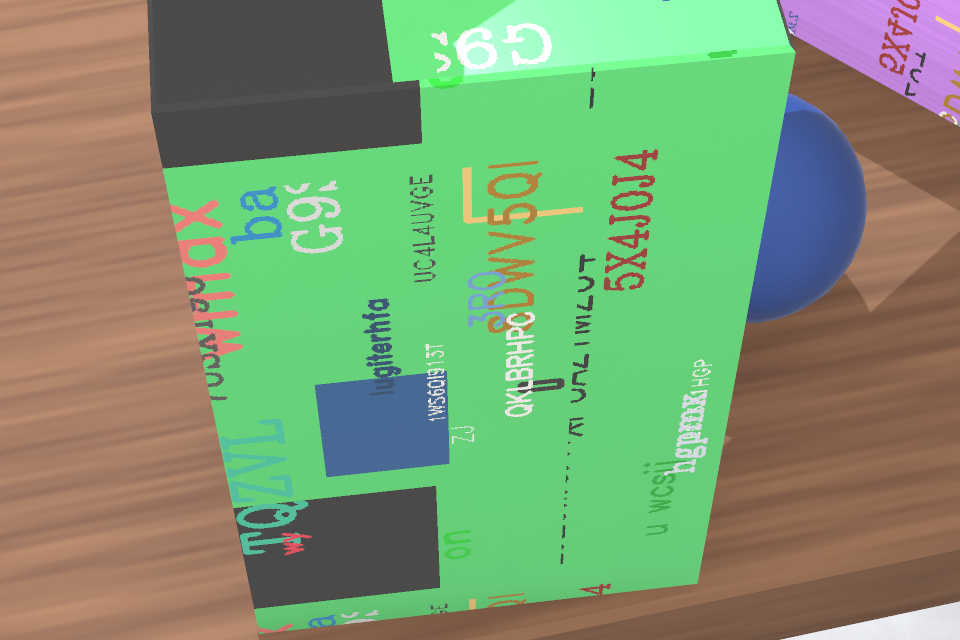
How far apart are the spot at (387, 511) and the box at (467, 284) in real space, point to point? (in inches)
2.8 in
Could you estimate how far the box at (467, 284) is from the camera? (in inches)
12.3 in
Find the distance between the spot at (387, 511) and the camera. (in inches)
14.5 in
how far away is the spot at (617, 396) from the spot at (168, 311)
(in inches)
5.7 in
